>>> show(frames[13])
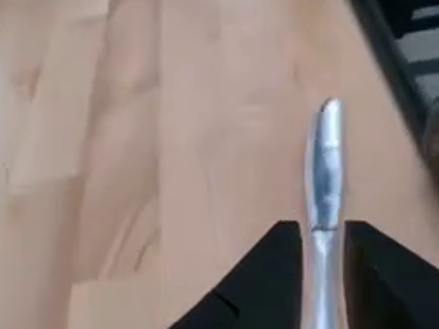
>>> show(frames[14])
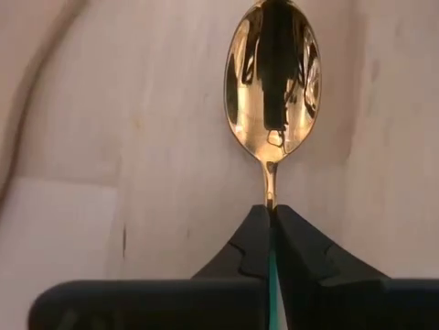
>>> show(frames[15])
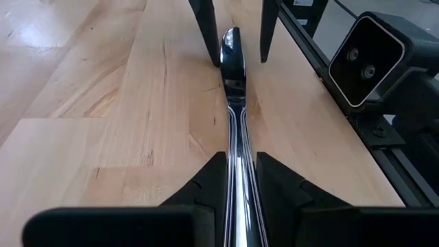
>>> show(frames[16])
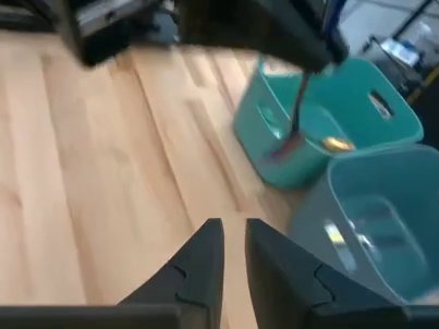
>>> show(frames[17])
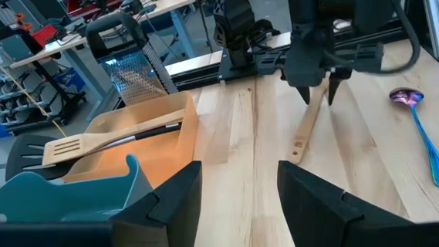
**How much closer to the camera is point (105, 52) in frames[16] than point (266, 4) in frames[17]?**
129.4 inches

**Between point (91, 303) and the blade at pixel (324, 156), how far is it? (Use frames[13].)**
5.8 inches

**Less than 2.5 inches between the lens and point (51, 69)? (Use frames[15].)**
No

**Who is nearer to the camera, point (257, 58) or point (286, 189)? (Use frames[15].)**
Point (286, 189)

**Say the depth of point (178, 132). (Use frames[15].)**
4.3 inches

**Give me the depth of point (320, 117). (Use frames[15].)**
4.7 inches

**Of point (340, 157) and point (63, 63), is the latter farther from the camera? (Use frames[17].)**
Yes

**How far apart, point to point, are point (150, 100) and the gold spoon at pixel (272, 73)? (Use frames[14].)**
2.0 inches

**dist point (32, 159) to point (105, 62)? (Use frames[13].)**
4.1 inches

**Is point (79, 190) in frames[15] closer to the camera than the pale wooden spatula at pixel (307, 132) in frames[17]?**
Yes

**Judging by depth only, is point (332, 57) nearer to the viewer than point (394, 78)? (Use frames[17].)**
Yes

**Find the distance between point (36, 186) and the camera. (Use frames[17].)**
16.4 inches

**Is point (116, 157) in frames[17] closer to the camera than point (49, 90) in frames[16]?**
No

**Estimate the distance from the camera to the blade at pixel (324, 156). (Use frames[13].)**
12.8 inches

